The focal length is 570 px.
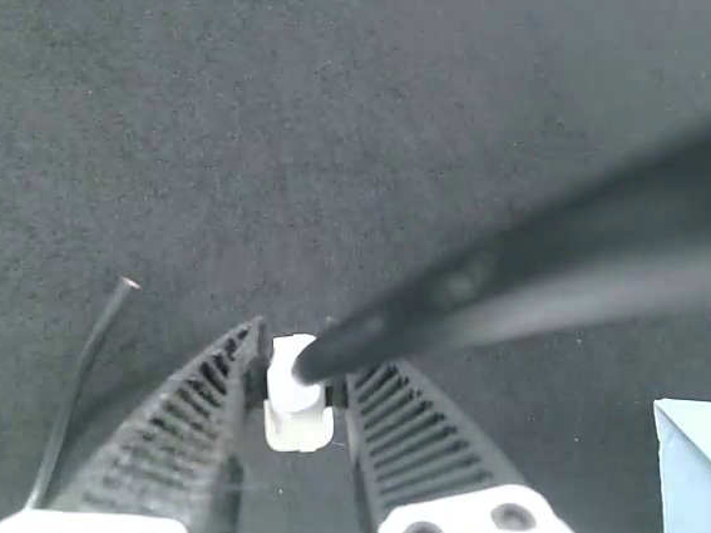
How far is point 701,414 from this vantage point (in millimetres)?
228

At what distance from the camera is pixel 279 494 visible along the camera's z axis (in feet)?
0.682

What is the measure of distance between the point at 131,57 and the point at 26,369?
0.433 feet

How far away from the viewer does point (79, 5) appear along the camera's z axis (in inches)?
9.40

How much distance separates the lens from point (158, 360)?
21.2 cm

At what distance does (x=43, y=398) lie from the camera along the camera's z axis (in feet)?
0.667

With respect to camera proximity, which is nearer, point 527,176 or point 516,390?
point 516,390

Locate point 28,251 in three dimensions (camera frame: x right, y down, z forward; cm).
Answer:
(-12.4, -0.6, 21.4)

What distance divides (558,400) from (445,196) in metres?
0.094

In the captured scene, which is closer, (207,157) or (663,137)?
(207,157)

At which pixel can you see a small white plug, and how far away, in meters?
(295, 414), 0.113 meters

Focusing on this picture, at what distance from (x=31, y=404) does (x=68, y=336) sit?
26mm

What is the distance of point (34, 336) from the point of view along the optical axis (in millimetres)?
207

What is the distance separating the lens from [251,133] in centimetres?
23.7

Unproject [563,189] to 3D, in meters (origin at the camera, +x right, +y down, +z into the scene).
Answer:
(0.090, -0.033, 0.249)

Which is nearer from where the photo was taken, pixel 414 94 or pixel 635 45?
pixel 414 94

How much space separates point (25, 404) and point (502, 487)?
0.184 m

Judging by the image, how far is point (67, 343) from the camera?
0.684 feet
